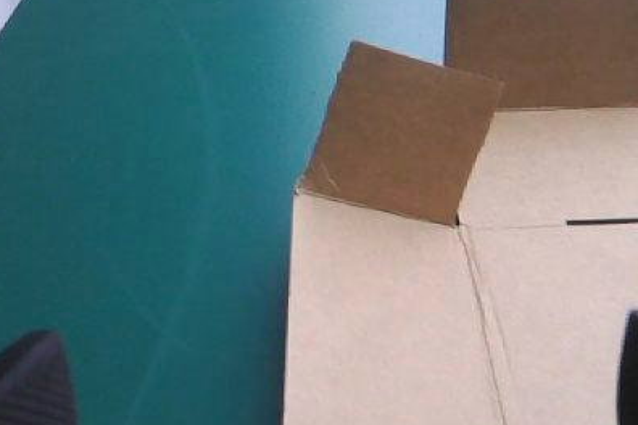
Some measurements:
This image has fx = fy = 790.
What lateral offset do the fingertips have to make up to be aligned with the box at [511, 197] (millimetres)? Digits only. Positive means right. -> 106
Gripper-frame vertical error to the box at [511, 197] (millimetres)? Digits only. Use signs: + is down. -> 112
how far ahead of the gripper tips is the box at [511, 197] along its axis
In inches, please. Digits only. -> 13.2
